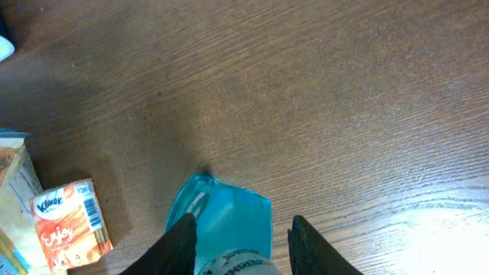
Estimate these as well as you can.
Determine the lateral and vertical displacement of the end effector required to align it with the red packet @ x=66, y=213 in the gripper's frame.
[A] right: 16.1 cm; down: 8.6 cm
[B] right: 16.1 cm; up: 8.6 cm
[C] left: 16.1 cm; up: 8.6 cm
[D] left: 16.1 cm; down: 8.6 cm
[D]
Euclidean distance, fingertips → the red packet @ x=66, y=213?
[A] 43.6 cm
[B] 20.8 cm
[B]
